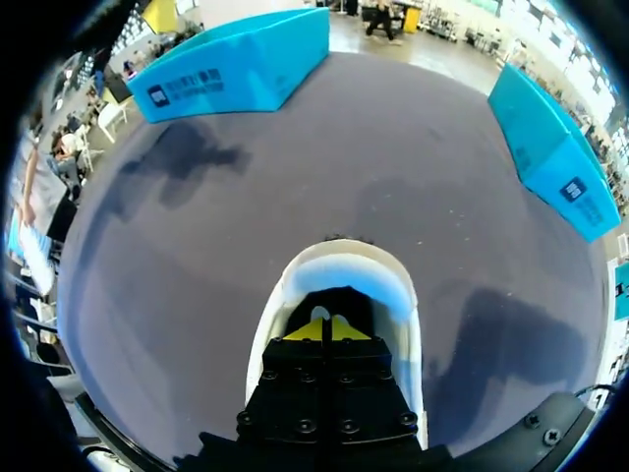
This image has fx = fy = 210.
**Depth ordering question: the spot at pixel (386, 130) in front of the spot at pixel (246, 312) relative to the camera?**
No.

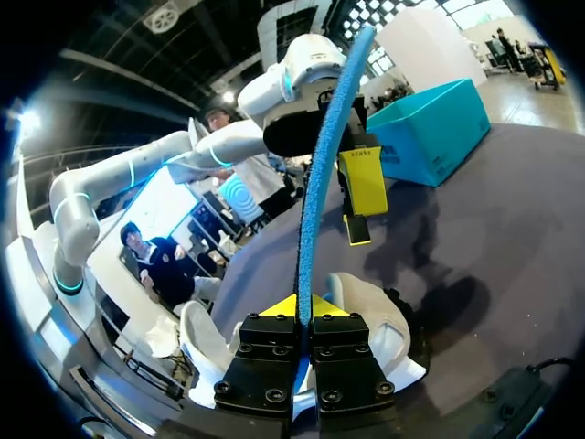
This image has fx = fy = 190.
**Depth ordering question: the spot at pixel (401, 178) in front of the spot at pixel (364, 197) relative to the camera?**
No.

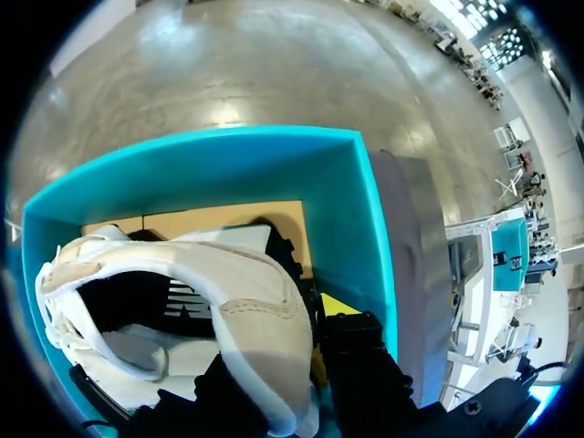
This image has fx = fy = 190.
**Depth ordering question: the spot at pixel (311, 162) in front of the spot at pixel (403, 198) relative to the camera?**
Yes.

